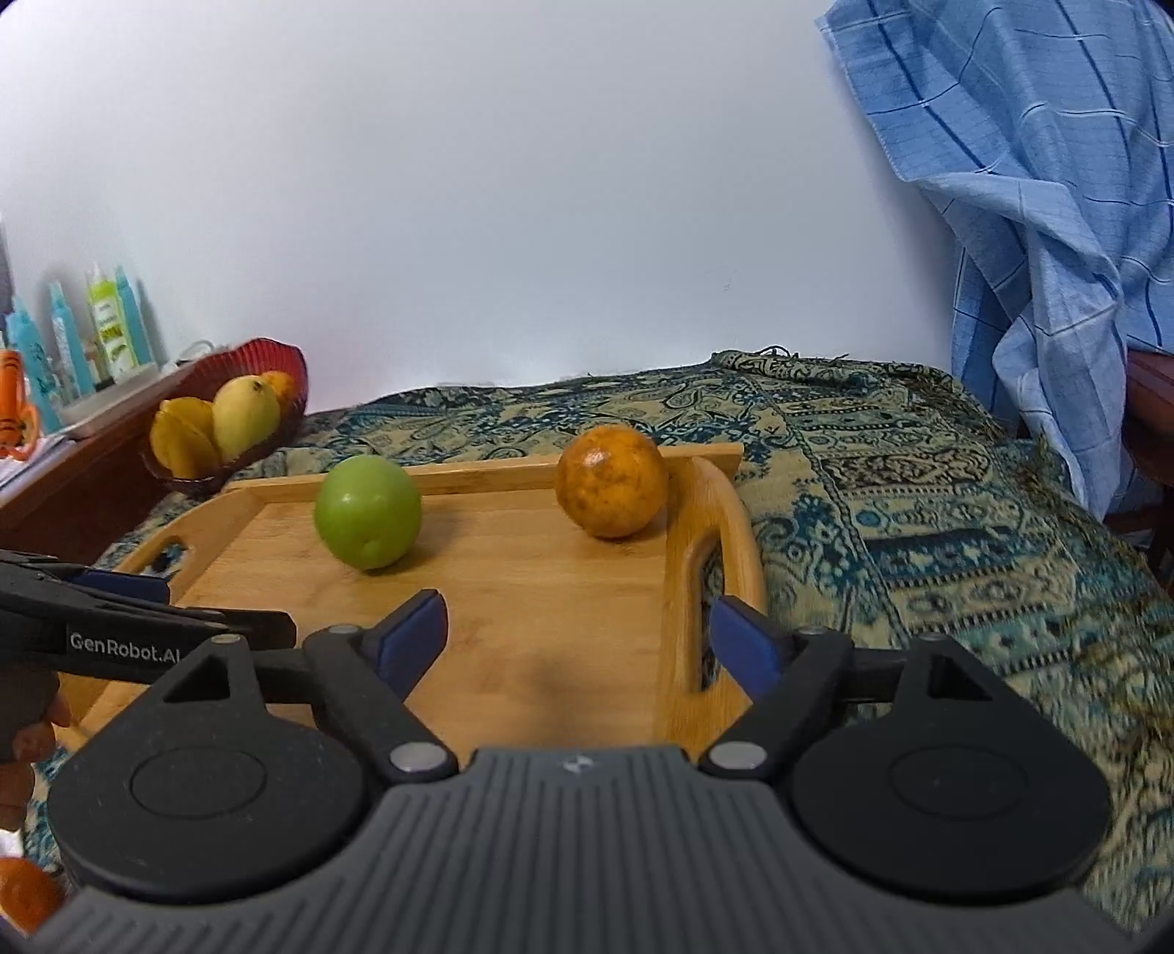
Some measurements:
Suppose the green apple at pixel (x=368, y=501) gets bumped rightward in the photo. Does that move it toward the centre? yes
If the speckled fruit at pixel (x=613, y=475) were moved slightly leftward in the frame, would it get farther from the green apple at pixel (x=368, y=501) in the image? no
